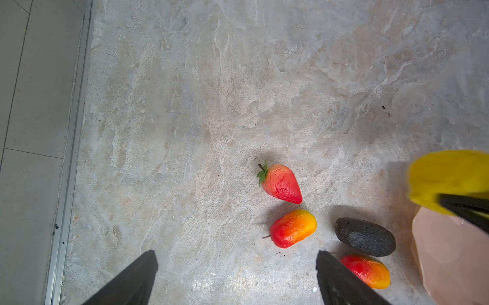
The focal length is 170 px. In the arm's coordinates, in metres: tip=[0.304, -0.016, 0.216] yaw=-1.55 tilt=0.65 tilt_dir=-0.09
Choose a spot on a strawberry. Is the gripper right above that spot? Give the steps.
Strawberry: pixel (277, 178)
Going straight down, the gripper lands at: (228, 210)
Error right in the picture ~ 0.075 m
Error up in the picture ~ 0.047 m
Picture right, in the arm's axes = (cos(yaw), sin(yaw)) = (cos(-1.55), sin(-1.55)) = (0.021, -1.000)
Picture up, in the arm's axes = (-sin(yaw), cos(yaw)) = (1.000, 0.021)
Move = error right * picture right + error up * picture up = 0.075 * (0.021, -1.000) + 0.047 * (1.000, 0.021) = (0.049, -0.074) m
New position = tip + move = (0.304, -0.016) + (0.049, -0.074) = (0.353, -0.090) m
Length of the move = sqrt(0.049**2 + (-0.074)**2) = 0.089 m
Lined up (within 0.02 m)? 0.089 >= 0.02, so no
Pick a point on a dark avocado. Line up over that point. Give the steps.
Dark avocado: pixel (364, 235)
Going straight down, the gripper lands at: (228, 210)
Error right in the picture ~ 0.217 m
Error up in the picture ~ -0.038 m
Picture right, in the arm's axes = (cos(yaw), sin(yaw)) = (cos(-1.55), sin(-1.55)) = (0.021, -1.000)
Picture up, in the arm's axes = (-sin(yaw), cos(yaw)) = (1.000, 0.021)
Move = error right * picture right + error up * picture up = 0.217 * (0.021, -1.000) + (-0.038) * (1.000, 0.021) = (-0.033, -0.218) m
New position = tip + move = (0.304, -0.016) + (-0.033, -0.218) = (0.271, -0.234) m
Length of the move = sqrt((-0.033)**2 + (-0.218)**2) = 0.220 m
Lined up before moving (within 0.02 m)? 0.220 >= 0.02, so no
